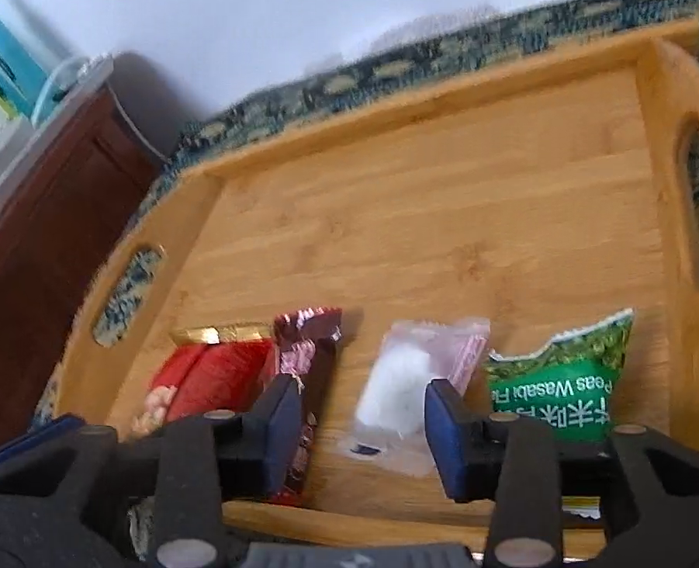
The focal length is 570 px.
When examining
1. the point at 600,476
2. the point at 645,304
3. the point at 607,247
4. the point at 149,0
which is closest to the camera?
the point at 600,476

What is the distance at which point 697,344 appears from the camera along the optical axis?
0.509 ft

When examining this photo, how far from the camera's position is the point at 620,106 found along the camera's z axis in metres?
0.25

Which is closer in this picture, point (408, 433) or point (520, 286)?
point (408, 433)

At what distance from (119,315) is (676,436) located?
1.069 ft

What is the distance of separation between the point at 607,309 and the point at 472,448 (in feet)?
0.41

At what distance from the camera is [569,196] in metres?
0.24

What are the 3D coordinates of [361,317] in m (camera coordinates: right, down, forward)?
(0.005, 0.015, 0.260)

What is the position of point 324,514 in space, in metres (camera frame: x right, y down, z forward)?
(-0.008, 0.078, 0.184)

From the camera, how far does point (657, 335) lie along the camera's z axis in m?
0.18

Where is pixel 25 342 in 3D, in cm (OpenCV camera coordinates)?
(-30.0, 5.8, 47.5)

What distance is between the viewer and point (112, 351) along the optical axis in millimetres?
340

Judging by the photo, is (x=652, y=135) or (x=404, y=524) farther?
(x=652, y=135)

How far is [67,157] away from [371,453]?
477 millimetres

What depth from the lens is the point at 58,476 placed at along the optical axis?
7.7cm

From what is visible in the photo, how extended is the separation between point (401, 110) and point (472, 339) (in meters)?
0.18

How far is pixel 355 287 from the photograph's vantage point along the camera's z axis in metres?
0.28

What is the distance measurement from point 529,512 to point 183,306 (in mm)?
310

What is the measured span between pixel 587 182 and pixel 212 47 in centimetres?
47.6

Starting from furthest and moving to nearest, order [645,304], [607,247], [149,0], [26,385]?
[149,0] → [26,385] → [607,247] → [645,304]

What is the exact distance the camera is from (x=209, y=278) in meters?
0.35

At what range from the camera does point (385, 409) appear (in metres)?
0.20
